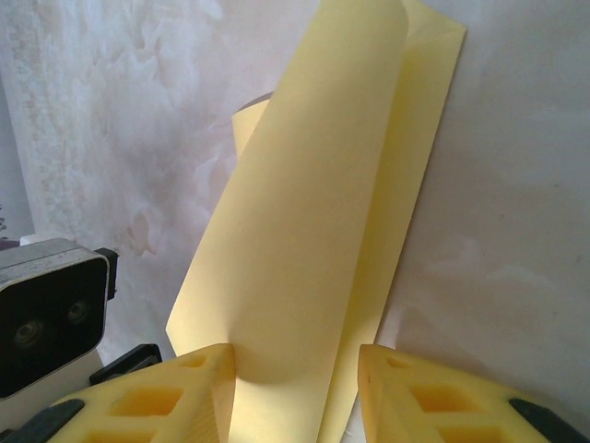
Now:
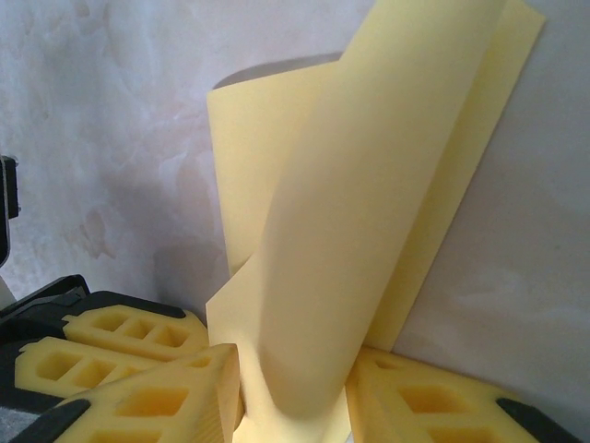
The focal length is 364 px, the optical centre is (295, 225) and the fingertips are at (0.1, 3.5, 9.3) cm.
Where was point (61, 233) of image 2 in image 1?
[111, 235]
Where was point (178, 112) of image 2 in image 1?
[211, 122]
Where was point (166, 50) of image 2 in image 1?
[203, 71]
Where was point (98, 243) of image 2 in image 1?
[142, 242]
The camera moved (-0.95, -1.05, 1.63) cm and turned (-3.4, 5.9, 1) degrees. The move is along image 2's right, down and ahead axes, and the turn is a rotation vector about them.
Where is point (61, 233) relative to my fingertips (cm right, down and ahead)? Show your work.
In image 1: (111, 235)
Lens distortion: small
With the camera's turn undone = (111, 235) rotated by (3.4, -5.9, -1) degrees = (61, 217)
Shift in y = 217 - 233 = -16 px
Pixels from centre = 217 - 225 = -8 px
Depth = (focal length * move down - pixels from centre * move ahead) / shift = (364 * (-1.05) - (-8) * 1.63) / (-16) = (-382.2 - (-13.04)) / (-16) = -369.16 / (-16) = 23.1 cm
Right of the camera ≈ -15.0 cm
Down from the camera ≈ 0.5 cm
Offset = (right, down, depth) - fingertips = (-15.0, 0.5, 23.1) - (0.1, 3.5, 9.3) = (-15.1, -3.0, 13.8) cm
Would closing now pinch that exact spot? no
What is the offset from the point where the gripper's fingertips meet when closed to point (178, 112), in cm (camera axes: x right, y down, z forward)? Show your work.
In image 1: (211, 122)
Lens distortion: small
With the camera's turn undone = (211, 122) rotated by (3.4, -5.9, -1) degrees = (166, 97)
Shift in y = 97 - 112 = -15 px
Pixels from centre = 97 - 225 = -128 px
Depth = (focal length * move down - pixels from centre * move ahead) / shift = (364 * (-1.05) - (-128) * 1.63) / (-15) = (-382.2 - (-208.64)) / (-15) = -173.56 / (-15) = 11.6 cm
Right of the camera = (x - centre x) * depth / focal length = (178 - 295) * 11.6 / 364 = -3.7 cm
Down from the camera = (y - centre y) * depth / focal length = (112 - 225) * 11.6 / 364 = -3.6 cm
Offset = (right, down, depth) - fingertips = (-3.7, -3.6, 11.6) - (0.1, 3.5, 9.3) = (-3.8, -7.1, 2.3) cm
Would closing now pinch that exact spot? no
